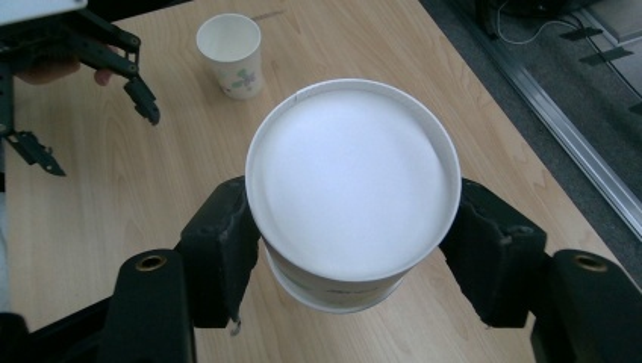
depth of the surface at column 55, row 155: 39.3 centimetres
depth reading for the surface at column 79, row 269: 34.0 centimetres
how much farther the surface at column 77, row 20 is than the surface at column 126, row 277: 18.3 centimetres
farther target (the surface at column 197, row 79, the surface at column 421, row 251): The surface at column 197, row 79
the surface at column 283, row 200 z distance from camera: 8.3 centimetres
